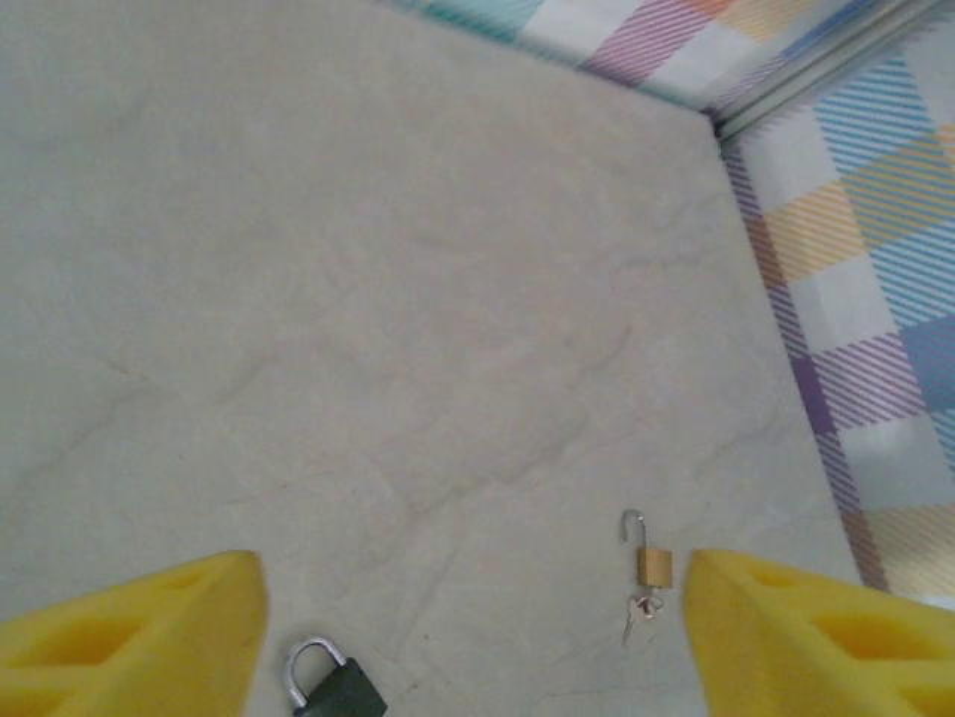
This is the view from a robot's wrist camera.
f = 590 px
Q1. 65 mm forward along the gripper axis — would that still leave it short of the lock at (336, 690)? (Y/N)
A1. Y.

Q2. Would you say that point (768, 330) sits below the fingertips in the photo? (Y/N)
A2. N.

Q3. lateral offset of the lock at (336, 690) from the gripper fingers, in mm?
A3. Left 57 mm.

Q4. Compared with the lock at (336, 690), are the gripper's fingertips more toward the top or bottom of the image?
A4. Top.

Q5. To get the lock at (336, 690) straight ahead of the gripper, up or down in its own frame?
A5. Down.

